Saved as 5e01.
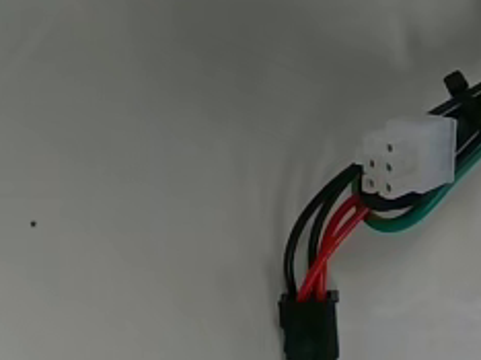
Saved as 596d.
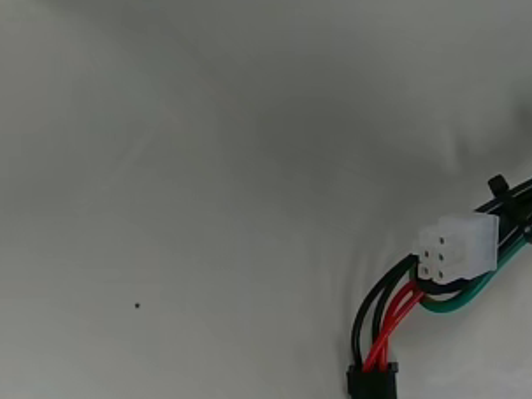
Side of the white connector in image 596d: right.
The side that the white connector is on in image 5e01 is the right.
